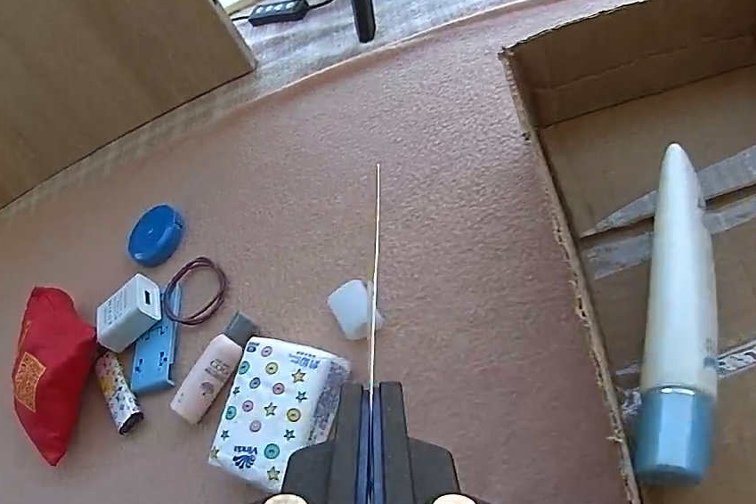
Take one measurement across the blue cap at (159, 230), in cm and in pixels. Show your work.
Real span ≈ 4.9 cm
Opposite edges: (137, 261), (176, 209)
Span in the image = √((176 - 137)² + (261 - 209)²) = 65 px
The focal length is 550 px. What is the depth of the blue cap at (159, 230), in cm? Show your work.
Distance from the camera = focal length · real span / span in the image = 550 · 4.9 / 65 = 41.5 cm
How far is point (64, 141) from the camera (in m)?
0.530
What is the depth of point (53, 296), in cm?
38.0
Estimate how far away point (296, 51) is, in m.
0.457
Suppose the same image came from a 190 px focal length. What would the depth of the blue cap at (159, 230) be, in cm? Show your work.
Distance from the camera = focal length · real span / span in the image = 190 · 4.9 / 65 = 14.3 cm
